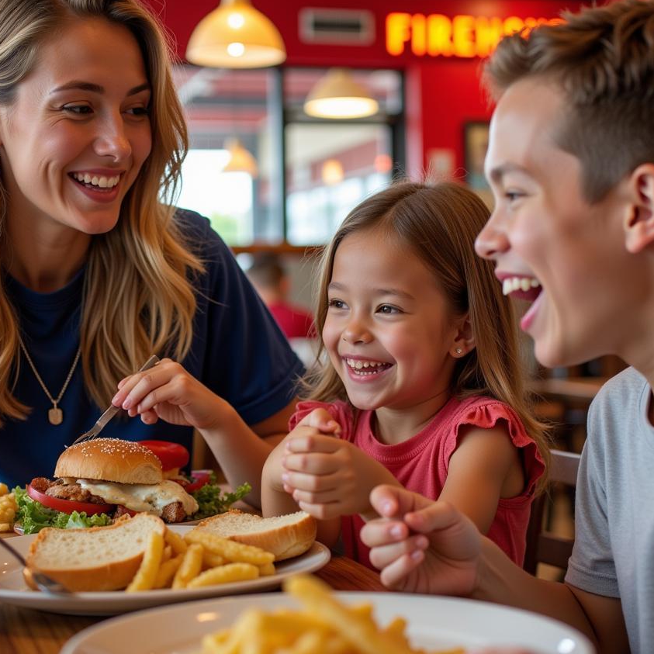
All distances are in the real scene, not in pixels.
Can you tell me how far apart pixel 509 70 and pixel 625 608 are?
29.1 inches

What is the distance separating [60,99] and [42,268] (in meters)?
0.46

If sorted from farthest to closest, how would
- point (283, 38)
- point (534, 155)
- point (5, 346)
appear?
point (283, 38) → point (5, 346) → point (534, 155)

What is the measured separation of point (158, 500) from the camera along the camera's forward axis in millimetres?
1785

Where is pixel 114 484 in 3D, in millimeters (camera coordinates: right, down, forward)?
(-394, 292, 1820)

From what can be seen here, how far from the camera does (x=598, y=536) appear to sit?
4.67ft

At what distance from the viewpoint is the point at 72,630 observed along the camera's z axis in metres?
1.20

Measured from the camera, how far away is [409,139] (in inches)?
441

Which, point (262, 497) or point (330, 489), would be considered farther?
point (262, 497)

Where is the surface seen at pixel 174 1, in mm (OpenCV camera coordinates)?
(-1536, -3290, 9952)

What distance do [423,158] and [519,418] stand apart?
943 centimetres

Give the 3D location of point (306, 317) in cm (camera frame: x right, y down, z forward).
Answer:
(-14, -6, 683)

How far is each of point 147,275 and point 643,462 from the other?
144cm

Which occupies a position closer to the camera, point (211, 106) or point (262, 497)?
point (262, 497)

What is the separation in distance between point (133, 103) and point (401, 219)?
2.51 feet

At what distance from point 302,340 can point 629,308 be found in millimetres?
5265

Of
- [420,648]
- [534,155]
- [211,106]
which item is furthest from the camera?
[211,106]

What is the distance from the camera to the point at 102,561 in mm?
1289

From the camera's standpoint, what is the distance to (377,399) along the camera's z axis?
6.20ft

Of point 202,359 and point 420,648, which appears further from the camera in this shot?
point 202,359

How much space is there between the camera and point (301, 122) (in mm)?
10921

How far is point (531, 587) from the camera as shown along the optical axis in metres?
1.36

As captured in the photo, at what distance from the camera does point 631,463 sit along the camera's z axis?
133 centimetres
